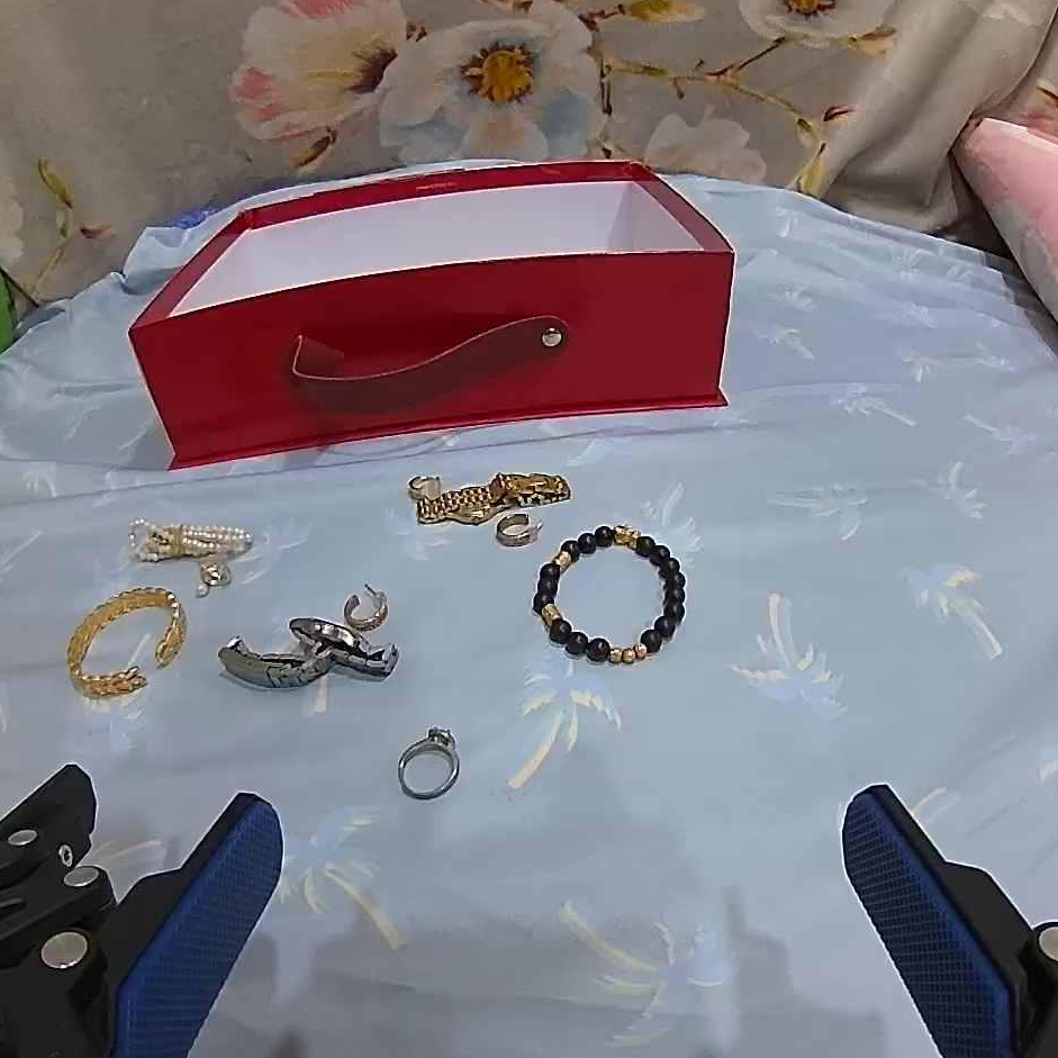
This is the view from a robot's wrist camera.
[INFO] the jewelry seen at (x=631, y=539) grasp width: 2.3 inches
[INFO] further back: the light blue sheet seen at (x=581, y=1031) or the red box: The red box
